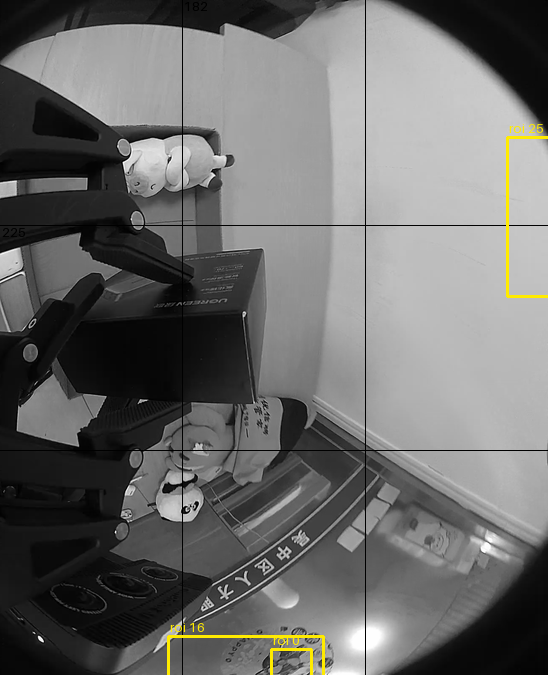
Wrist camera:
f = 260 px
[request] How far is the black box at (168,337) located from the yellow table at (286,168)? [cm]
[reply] Approximately 64.2 cm
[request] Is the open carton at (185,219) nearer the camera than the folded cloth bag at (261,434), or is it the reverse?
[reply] The open carton
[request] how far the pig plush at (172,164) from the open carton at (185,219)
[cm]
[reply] Approximately 15.3 cm
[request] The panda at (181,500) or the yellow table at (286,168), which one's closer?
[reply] The yellow table
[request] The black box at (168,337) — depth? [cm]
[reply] Approximately 9.5 cm
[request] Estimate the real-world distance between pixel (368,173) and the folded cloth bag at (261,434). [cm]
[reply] Approximately 82.6 cm
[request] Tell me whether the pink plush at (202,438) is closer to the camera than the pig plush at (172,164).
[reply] No
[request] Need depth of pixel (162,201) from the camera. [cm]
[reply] Approximately 41.4 cm
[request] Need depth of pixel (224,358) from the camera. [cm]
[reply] Approximately 9.7 cm
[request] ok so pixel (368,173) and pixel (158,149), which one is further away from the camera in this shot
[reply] Pixel (368,173)
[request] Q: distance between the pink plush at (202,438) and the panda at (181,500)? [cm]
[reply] Approximately 25.3 cm
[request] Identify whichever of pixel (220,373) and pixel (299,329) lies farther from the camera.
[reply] Pixel (299,329)
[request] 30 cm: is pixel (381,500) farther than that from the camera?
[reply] Yes
